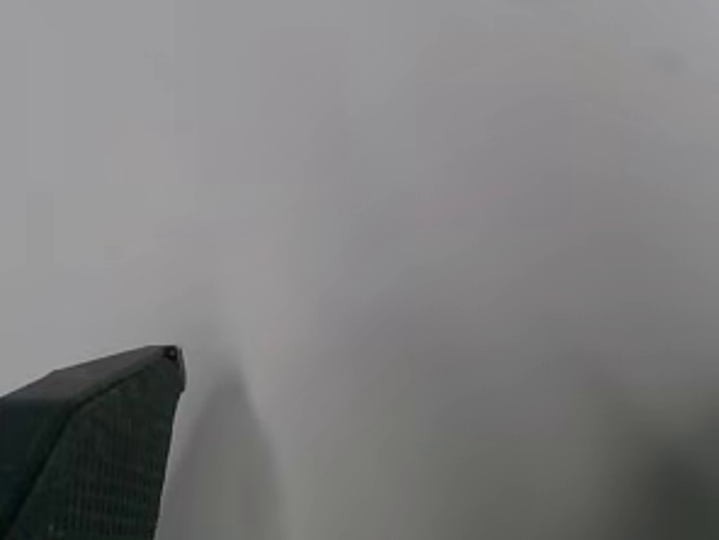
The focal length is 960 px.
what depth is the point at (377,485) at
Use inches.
The point at (377,485) sits about 4 in away.
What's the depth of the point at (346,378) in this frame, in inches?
Around 4 in.
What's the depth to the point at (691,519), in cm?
Approximately 10 cm.
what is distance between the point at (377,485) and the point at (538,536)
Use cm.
Straight line: 2 cm.
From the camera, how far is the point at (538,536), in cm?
About 10 cm from the camera.
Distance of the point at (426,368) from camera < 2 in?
no
